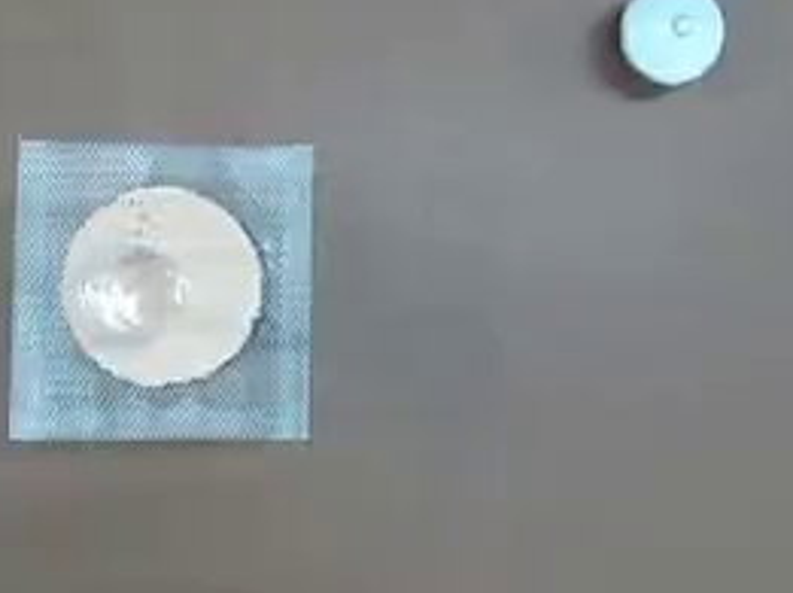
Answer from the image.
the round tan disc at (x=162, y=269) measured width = 8 cm
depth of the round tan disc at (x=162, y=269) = 49 cm
